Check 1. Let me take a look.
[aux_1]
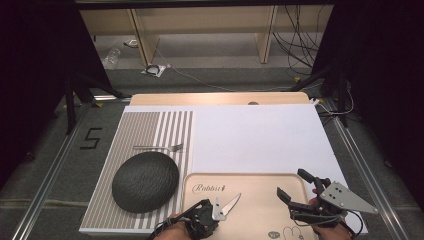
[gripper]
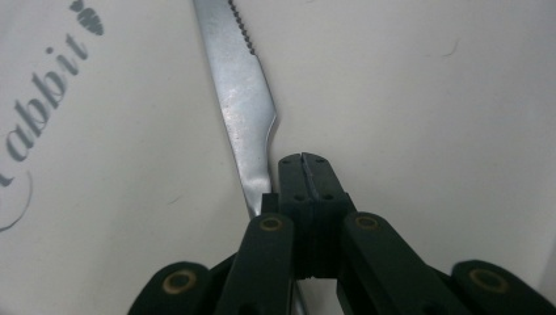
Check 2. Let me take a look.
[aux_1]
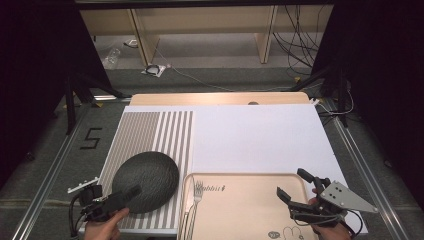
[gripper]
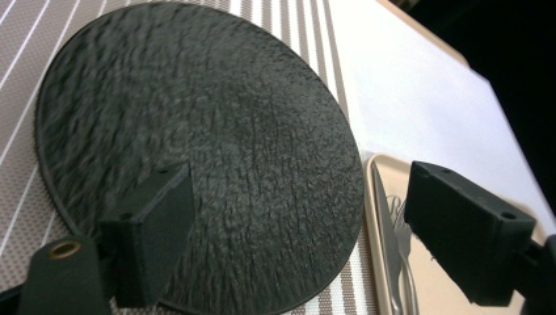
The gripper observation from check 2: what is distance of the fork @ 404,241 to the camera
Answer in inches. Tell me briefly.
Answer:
10 inches.
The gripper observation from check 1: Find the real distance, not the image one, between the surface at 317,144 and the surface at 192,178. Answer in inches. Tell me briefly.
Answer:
About 2 inches, straight-line.
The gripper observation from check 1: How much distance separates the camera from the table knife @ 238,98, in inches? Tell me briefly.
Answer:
5 inches, roughly.
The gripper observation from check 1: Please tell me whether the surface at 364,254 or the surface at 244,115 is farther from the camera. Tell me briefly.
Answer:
The surface at 244,115 is farther.
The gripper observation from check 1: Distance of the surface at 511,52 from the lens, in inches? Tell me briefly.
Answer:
Close to 5 inches.
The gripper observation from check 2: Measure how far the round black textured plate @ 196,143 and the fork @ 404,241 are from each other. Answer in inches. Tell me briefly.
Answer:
roughly 8 inches
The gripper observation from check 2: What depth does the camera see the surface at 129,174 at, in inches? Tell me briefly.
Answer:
I'd estimate 6 inches.
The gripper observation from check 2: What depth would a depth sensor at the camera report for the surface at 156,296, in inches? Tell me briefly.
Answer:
The depth is 3 inches.
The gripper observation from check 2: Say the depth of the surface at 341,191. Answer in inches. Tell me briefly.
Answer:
About 9 inches.
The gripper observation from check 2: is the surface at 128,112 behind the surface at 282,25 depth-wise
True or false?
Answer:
False.
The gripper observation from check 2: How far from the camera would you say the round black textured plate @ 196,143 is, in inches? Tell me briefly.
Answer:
I'd estimate 7 inches.
